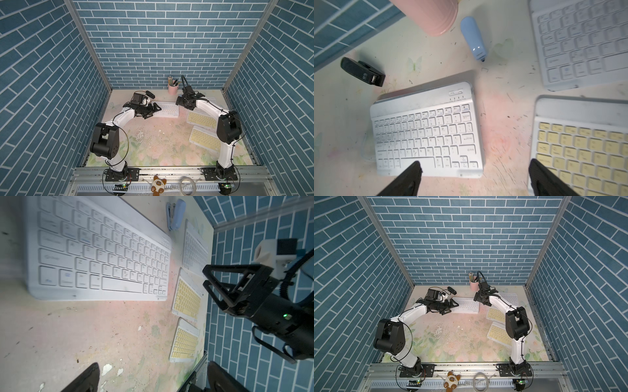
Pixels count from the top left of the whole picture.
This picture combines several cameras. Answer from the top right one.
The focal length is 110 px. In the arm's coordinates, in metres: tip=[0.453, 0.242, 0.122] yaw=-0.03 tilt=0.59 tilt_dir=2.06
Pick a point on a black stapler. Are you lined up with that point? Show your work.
Black stapler: at (363, 72)
Going straight down, the gripper lands at: (491, 134)
Error right in the picture ≈ -0.291 m
Error up in the picture ≈ 0.117 m
Picture right, in the arm's axes = (cos(yaw), sin(yaw)) = (cos(-0.03), sin(-0.03)) = (1.000, -0.030)
Picture up, in the arm's axes = (-sin(yaw), cos(yaw)) = (0.030, 1.000)
Move = error right × picture right + error up × picture up = -0.291 × (1.000, -0.030) + 0.117 × (0.030, 1.000) = (-0.287, 0.126) m
New position = tip + move = (0.453, 0.242) + (-0.287, 0.126) = (0.166, 0.368) m
Length of the move = √((-0.287)² + 0.126²) = 0.313 m
Lined up (within 0.02 m)? 0.313 ≥ 0.02, so no
